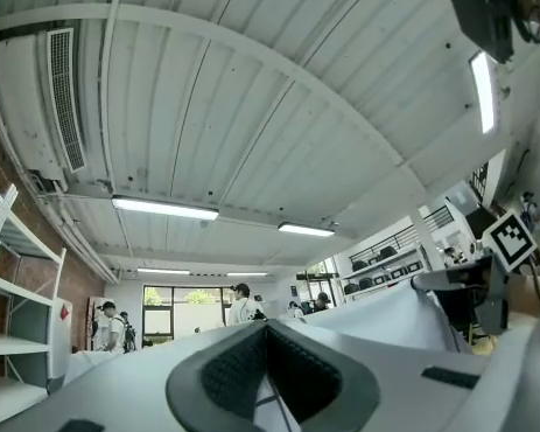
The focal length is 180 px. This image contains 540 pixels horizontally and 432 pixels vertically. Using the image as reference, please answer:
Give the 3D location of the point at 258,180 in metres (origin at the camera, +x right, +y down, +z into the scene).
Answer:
(-0.148, -0.460, 2.250)

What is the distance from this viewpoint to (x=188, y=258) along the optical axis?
11.928ft

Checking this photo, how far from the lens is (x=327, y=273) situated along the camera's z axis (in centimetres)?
462.5

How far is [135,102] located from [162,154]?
1.970 feet

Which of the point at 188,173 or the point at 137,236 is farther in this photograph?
the point at 137,236

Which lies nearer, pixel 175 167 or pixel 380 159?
pixel 175 167

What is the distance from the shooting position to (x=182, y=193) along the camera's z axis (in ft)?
7.088

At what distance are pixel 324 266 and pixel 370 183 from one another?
2.911 m

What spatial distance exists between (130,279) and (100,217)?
249.6 cm

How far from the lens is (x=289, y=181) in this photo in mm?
2359

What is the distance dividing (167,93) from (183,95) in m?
0.136

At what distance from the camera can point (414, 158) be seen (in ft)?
6.482

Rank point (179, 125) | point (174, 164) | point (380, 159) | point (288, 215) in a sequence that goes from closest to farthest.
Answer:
point (179, 125) → point (174, 164) → point (380, 159) → point (288, 215)

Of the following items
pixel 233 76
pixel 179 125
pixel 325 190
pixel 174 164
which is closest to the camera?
pixel 233 76

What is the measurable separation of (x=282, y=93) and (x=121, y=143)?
159.7 cm

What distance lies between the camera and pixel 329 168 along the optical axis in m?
2.264

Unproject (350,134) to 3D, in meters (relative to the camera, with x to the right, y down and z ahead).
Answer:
(0.906, -0.930, 1.840)

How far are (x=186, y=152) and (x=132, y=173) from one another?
72.4cm

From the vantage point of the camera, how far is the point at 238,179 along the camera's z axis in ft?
7.118

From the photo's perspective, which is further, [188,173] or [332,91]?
[188,173]

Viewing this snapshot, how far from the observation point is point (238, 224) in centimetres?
302.5

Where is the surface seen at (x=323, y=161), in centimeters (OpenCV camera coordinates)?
(66.9, -68.6, 214.2)

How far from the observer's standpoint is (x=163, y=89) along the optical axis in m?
1.141
